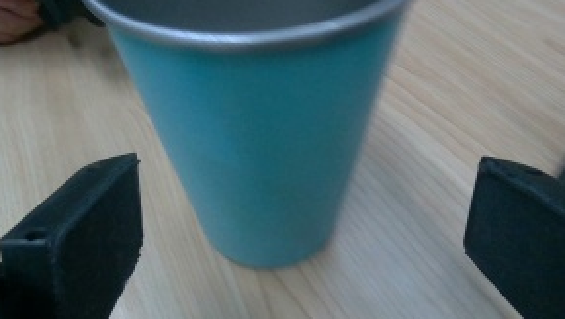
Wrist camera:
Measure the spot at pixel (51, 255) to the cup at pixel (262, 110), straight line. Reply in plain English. Straight-line distance, the spot at pixel (51, 255) to the cup at pixel (262, 110): 0.056 m.
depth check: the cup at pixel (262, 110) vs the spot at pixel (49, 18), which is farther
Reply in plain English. Of the cup at pixel (262, 110) and the spot at pixel (49, 18), the one farther from the camera is the spot at pixel (49, 18).
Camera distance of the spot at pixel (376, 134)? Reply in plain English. The distance from the camera to the spot at pixel (376, 134) is 0.219 m.
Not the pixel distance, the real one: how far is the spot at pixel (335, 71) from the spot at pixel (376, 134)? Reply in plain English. The spot at pixel (376, 134) lies at a distance from the spot at pixel (335, 71) of about 0.126 m.
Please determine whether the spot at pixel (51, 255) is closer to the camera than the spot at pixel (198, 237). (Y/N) Y
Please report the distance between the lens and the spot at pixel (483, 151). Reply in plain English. The spot at pixel (483, 151) sits 0.210 m from the camera.
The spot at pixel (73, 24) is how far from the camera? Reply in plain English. Measured from the camera, the spot at pixel (73, 24) is 0.289 m away.
